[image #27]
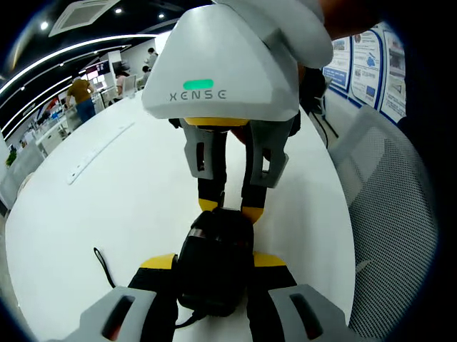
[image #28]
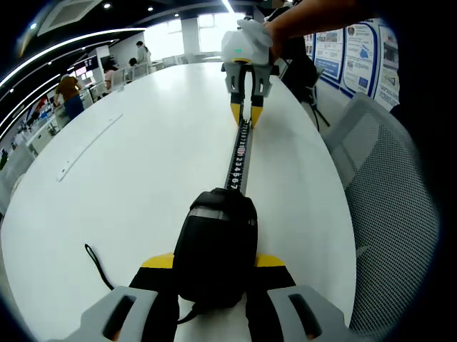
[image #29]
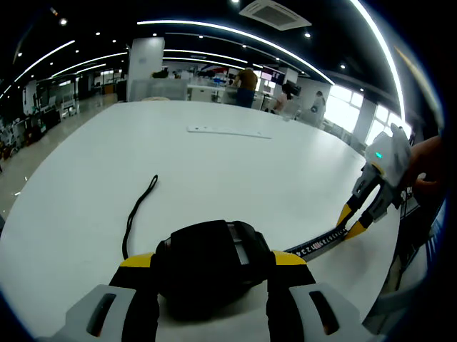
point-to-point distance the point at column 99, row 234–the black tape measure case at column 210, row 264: 160 mm.
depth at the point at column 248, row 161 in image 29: 339 mm.
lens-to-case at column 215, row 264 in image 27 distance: 74 mm.
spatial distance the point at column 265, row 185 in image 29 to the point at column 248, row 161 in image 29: 85 mm.
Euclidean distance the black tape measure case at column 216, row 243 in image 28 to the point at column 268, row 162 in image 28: 182 mm.
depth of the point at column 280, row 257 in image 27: 145 mm.
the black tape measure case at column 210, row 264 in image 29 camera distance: 70 mm.
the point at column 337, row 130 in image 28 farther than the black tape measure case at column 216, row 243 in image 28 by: 182 mm.
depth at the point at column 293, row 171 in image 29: 346 mm.
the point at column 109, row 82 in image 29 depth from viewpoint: 3655 mm.
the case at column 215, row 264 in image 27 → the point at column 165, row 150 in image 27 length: 270 mm.
